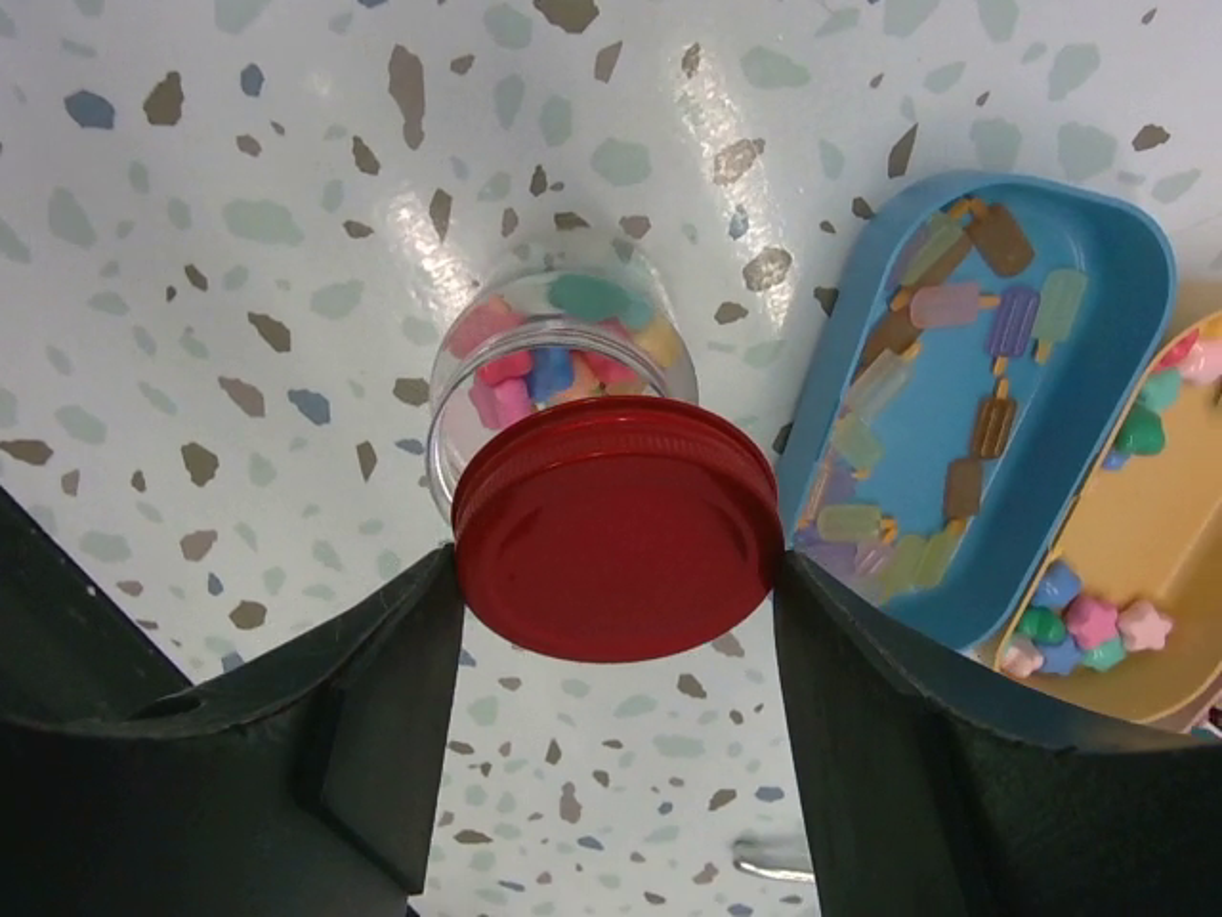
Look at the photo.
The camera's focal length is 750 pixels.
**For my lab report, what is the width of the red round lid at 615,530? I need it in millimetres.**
58 millimetres

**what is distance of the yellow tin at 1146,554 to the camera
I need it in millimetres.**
336 millimetres

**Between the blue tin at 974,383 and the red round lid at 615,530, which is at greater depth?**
The blue tin

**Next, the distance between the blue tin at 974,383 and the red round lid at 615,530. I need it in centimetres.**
22.0 centimetres

